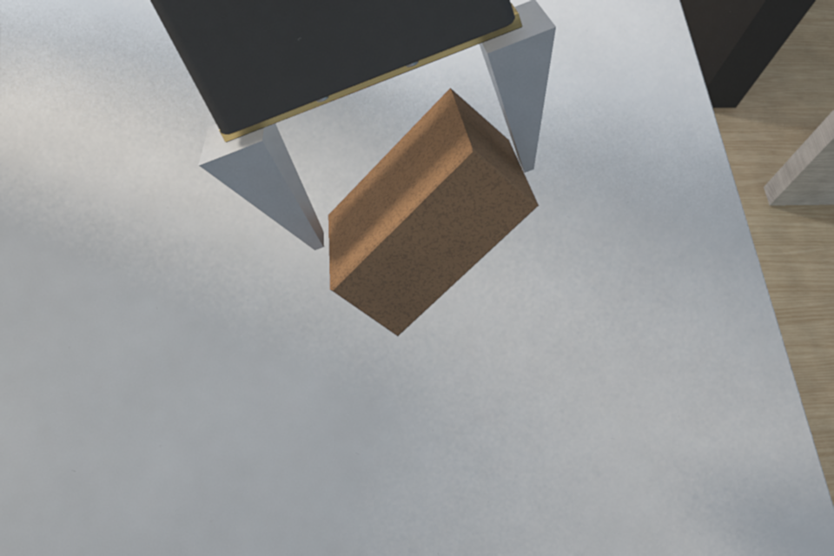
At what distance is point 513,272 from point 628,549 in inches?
7.04

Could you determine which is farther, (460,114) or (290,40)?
(460,114)

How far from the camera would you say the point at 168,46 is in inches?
23.62

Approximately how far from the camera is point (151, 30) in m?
0.604

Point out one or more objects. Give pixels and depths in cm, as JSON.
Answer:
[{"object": "box", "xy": [426, 214], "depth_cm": 32.1}]

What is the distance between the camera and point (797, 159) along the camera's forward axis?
164.3cm

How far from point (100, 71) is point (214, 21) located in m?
0.331

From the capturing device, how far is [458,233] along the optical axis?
32.7 centimetres

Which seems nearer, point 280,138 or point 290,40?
point 290,40

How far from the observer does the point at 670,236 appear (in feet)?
1.927

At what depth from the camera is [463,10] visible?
0.296 metres

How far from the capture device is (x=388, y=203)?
1.113ft

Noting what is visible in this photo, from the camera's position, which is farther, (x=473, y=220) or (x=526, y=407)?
(x=526, y=407)

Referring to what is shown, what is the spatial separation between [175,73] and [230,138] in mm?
296

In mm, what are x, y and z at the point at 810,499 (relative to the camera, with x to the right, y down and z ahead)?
(232, 131, 517)

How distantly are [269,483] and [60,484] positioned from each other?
10.9cm

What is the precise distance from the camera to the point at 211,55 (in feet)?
0.969

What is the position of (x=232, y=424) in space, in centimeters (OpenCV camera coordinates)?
(-10.3, 8.2, 48.9)
